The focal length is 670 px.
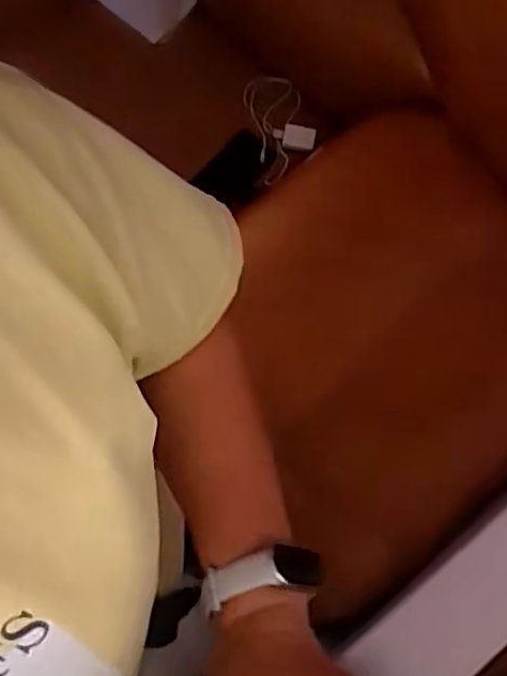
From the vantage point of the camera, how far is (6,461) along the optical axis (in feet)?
0.76

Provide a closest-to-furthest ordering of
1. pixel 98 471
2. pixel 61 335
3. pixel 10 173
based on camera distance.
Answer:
pixel 10 173
pixel 61 335
pixel 98 471

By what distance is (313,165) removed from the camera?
1.06 metres

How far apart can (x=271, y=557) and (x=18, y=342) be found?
189 mm

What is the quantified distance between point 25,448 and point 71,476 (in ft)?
0.08

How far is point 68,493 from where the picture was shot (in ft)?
0.83

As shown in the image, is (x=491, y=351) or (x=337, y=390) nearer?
(x=491, y=351)

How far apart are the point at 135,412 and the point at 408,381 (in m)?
0.57

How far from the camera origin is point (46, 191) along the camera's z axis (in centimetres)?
22.6

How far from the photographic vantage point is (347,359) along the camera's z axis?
0.82 m

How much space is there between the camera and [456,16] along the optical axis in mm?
1005

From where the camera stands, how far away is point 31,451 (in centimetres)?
23.7

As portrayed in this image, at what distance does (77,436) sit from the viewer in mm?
251

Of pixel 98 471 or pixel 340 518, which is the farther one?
pixel 340 518

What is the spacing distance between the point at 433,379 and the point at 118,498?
1.884 ft

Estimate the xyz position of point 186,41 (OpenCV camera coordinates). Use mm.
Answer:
(-121, -544, 1190)

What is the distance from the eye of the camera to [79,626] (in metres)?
0.28

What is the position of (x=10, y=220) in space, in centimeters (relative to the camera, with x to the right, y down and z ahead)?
(-7.8, -3.8, 21.7)

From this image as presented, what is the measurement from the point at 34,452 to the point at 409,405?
62.6 cm

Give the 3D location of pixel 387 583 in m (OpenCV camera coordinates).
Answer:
(0.168, 0.302, 0.839)

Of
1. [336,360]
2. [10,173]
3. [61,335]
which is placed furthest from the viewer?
[336,360]

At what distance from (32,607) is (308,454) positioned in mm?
629
